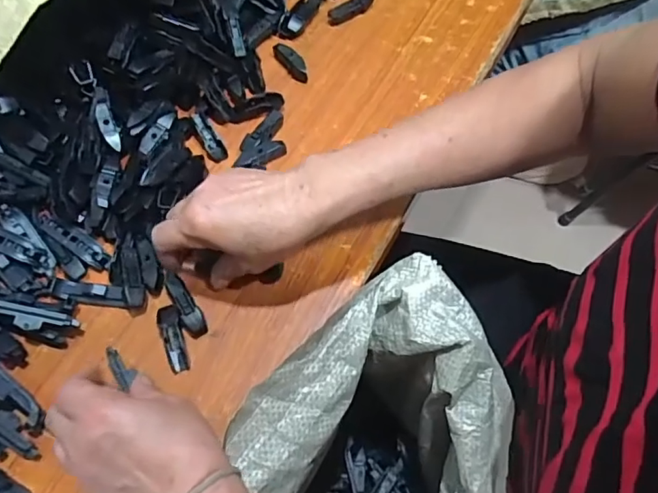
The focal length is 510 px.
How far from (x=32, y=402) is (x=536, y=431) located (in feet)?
1.174

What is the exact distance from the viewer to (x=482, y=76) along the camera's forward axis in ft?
1.698

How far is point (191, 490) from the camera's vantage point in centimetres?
29.4

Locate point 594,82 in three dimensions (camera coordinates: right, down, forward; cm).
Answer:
(17.4, -10.8, 33.7)

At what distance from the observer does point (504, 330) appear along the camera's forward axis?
0.525 metres

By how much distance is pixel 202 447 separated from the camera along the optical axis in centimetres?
31.3

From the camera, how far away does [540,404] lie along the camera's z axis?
0.317 meters

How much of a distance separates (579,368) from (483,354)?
11.7cm

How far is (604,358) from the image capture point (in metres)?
0.267

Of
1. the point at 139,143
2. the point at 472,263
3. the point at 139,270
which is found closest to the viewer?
the point at 139,270

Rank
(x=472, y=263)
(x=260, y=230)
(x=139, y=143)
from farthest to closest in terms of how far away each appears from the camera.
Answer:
(x=472, y=263)
(x=139, y=143)
(x=260, y=230)

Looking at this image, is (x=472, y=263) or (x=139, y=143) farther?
(x=472, y=263)

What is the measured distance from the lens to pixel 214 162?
1.597ft

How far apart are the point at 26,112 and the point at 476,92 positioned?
402 millimetres

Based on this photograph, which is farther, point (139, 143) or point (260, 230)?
point (139, 143)

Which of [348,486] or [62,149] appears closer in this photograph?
[62,149]

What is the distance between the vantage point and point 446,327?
0.399 m

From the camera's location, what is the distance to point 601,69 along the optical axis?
0.333 m

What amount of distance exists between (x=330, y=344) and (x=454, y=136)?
0.182 metres

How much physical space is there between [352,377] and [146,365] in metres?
0.162

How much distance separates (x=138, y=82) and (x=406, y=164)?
27.7 centimetres

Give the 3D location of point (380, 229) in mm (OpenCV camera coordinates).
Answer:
(45, -15, 449)

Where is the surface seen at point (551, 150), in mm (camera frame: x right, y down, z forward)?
(158, -68, 364)
